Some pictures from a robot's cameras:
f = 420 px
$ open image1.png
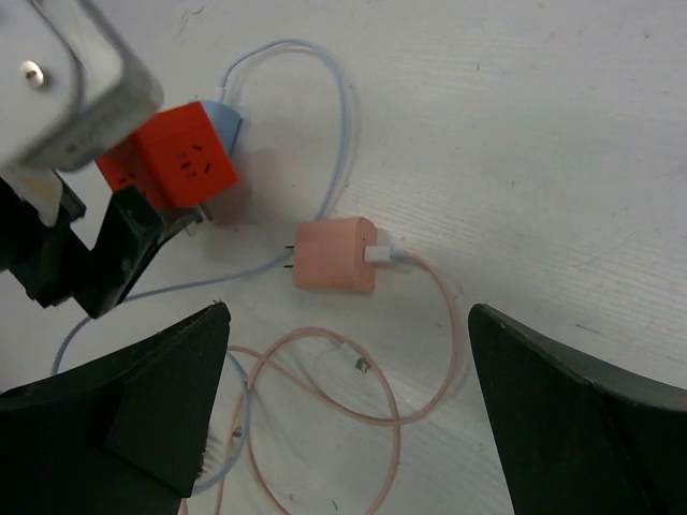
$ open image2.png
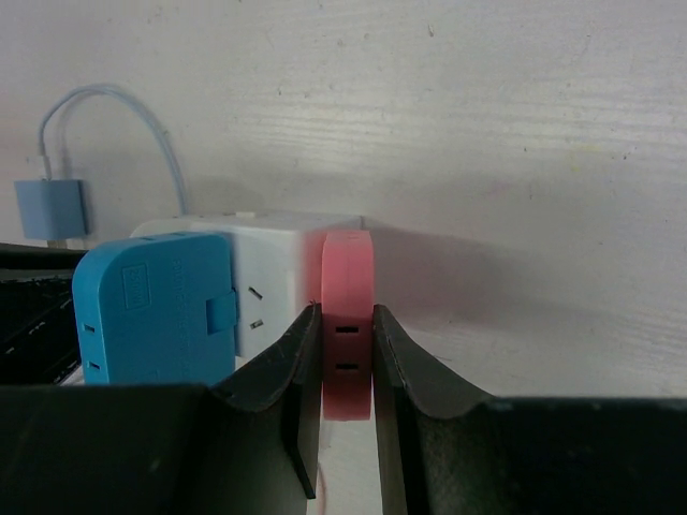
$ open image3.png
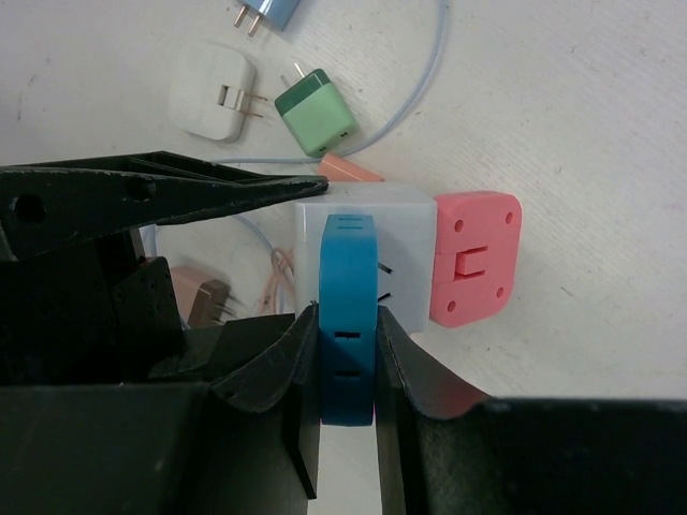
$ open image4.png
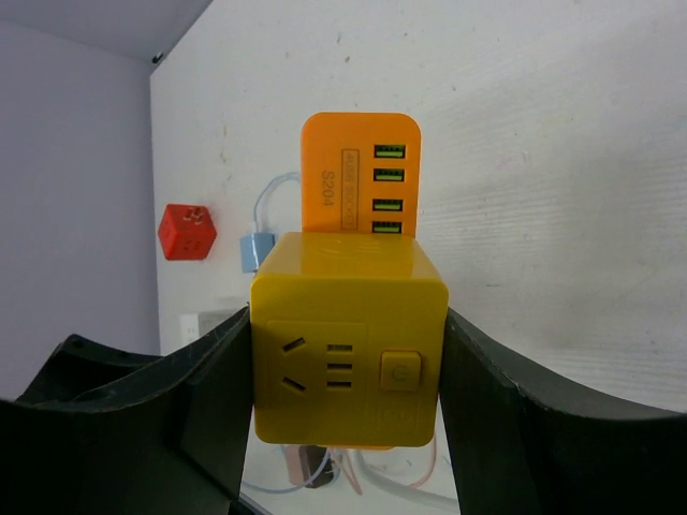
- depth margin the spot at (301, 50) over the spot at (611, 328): 212 mm
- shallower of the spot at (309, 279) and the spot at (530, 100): the spot at (309, 279)
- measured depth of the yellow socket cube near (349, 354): 125 mm
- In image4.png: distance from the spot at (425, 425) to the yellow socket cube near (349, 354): 34 mm
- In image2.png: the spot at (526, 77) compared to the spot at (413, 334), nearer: the spot at (526, 77)
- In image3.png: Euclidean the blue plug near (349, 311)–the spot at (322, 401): 50 mm
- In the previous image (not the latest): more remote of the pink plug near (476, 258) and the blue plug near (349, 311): the pink plug
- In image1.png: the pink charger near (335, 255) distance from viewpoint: 239 mm
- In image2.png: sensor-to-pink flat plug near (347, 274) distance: 132 mm
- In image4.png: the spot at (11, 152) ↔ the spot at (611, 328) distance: 879 mm
